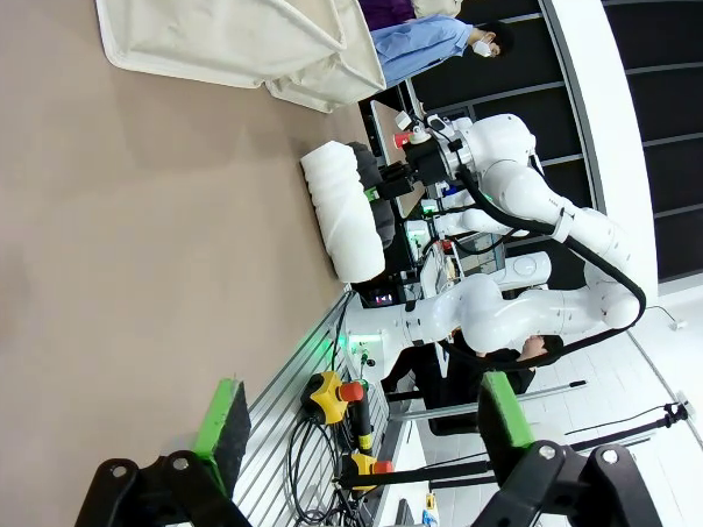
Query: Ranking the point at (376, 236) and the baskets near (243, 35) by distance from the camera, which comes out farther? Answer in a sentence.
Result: Given the point at (376, 236) and the baskets near (243, 35), the farther one from the lens is the point at (376, 236).
